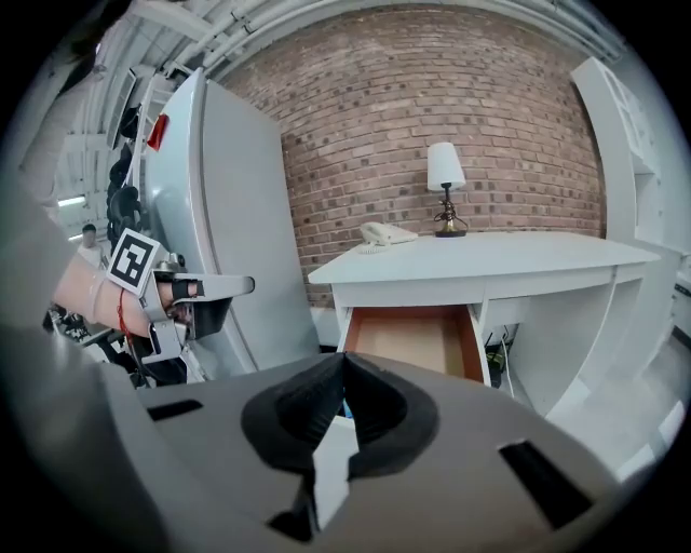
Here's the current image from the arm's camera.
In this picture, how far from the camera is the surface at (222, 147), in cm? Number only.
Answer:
39.0
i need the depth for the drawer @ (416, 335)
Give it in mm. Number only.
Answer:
400
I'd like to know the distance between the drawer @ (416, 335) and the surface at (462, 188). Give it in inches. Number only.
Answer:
27.9
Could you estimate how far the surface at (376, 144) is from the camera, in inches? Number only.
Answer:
26.1
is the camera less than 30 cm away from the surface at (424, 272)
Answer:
Yes
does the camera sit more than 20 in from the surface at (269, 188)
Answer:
Yes
